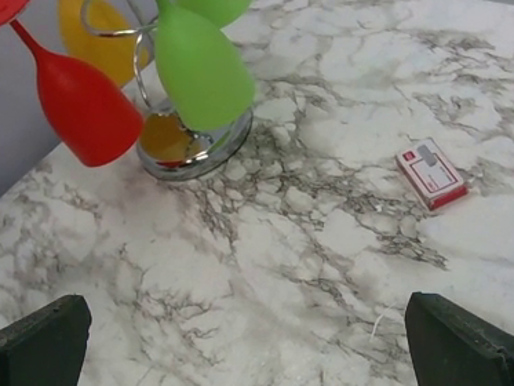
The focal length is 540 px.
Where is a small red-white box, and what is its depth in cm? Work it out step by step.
Position in the image: (426, 166)
Edge pixels: (413, 187), (449, 161)
Apparent size = √((449 − 413)² + (187 − 161)²) = 44 px
Real size ≈ 4.1 cm
Distance = focal length × real size / apparent size = 540 × 4.1 / 44 = 50.3 cm
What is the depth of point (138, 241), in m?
0.588
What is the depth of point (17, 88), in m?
0.723
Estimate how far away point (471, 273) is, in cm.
43.9
